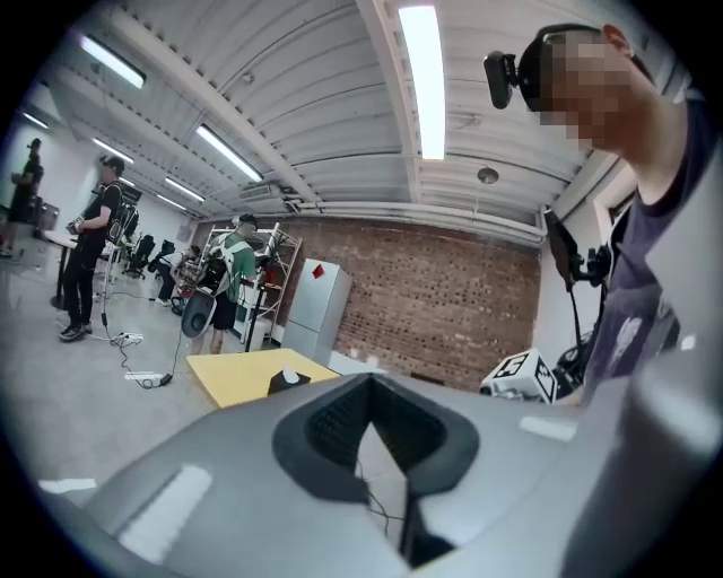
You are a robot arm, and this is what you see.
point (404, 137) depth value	1.24 meters
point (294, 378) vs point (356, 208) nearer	point (294, 378)
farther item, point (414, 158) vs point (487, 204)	point (487, 204)
